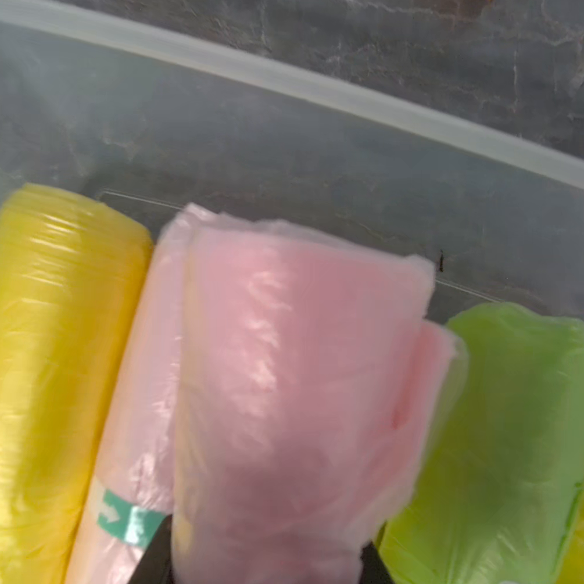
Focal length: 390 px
Q1. How far must you still advance to be level with the green roll at (x=508, y=455)? Use inches. Tell me briefly.
A1. 0.9in in the pointing direction.

Q2. how far left right up down to get on the green roll at (x=508, y=455)
Use inches. Tell me briefly.
A2. 2.9in to the right and 0.2in up, then it's aligned.

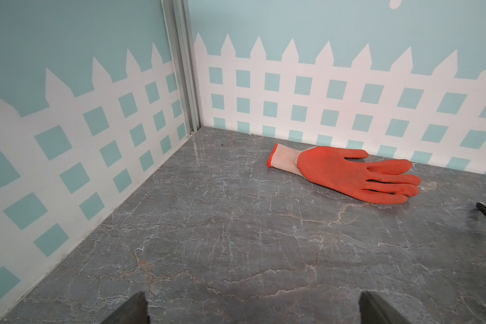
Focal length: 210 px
Q3. How far must you still advance to be level with the orange glove at (x=353, y=173)? Use inches. Tell me briefly.
A3. 9.4in in the pointing direction.

